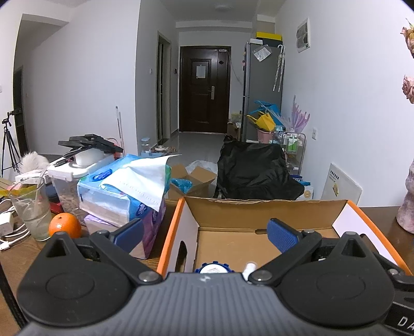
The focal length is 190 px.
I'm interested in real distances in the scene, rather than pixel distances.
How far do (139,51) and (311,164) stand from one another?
244.9 cm

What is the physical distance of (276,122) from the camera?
219.6cm

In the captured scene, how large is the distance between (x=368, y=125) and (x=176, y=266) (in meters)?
1.15

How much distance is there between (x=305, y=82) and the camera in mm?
1637

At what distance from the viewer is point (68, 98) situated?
224.2 centimetres

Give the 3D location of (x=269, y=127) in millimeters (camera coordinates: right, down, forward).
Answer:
(776, -556, 2235)

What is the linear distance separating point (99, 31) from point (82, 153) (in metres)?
2.80

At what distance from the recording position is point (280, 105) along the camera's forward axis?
8.329ft

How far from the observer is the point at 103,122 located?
92.98 inches

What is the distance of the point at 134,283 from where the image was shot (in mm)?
57

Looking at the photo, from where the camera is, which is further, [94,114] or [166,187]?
[94,114]

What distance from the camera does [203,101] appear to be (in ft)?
13.89

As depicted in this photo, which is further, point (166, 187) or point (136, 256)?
point (166, 187)

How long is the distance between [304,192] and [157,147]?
226.0 centimetres

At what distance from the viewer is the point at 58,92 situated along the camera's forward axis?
2.21 m

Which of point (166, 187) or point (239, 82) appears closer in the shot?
point (166, 187)

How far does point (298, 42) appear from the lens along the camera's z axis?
5.280ft

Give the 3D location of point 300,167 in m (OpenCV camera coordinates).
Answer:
(0.945, -0.049, 1.774)

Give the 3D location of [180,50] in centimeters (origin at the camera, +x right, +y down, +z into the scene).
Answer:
(-58.4, -279.3, 378.2)

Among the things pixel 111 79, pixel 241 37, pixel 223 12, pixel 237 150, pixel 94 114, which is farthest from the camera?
pixel 241 37

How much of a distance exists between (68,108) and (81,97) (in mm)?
339

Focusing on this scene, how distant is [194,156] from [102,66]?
1945 millimetres

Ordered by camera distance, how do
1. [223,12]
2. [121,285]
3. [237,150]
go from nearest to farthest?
[121,285] < [237,150] < [223,12]
